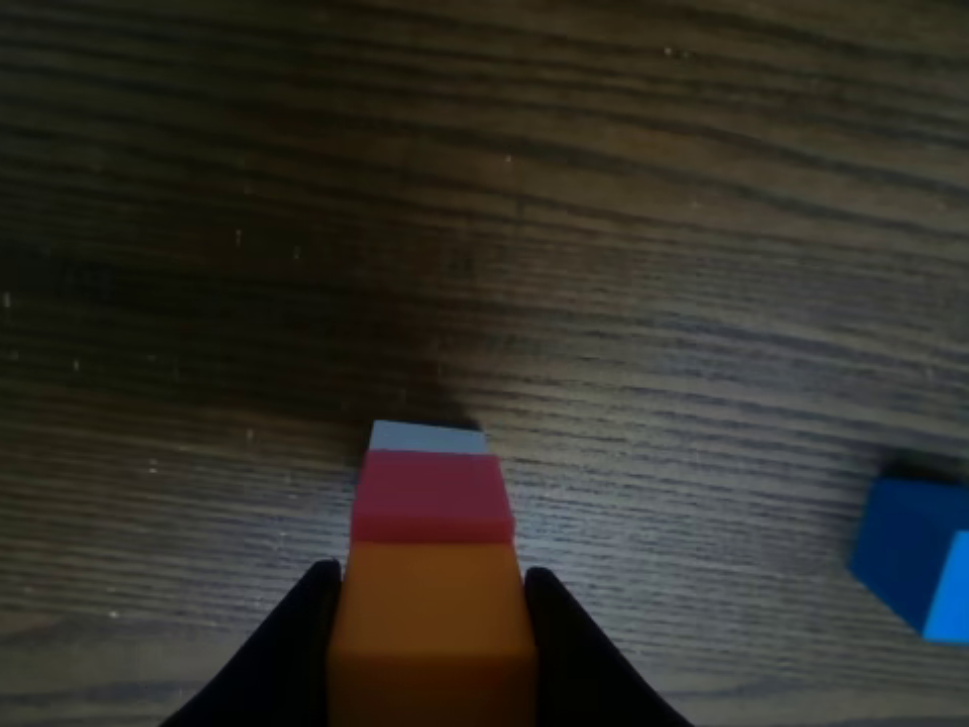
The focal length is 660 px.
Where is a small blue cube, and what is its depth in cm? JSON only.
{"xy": [959, 562], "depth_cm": 13.4}
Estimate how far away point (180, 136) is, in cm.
13.7
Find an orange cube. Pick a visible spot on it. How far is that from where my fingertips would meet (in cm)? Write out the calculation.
Where the fingertips would meet: at (426, 606), depth ≈ 9.7 cm
Orange cube: at (431, 663), depth ≈ 7.8 cm
Forward = object depth − fingertip depth = 7.8 − 9.7 = -1.9 cm
Right of the fingertips ≈ 0.1 cm
Down from the fingertips ≈ 0.0 cm
Distance = √(forward² + right² + down²) = √((-1.9)² + 0.1² + 0.0²) = 1.9 cm
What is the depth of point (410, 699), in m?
0.079
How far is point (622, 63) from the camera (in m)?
0.134
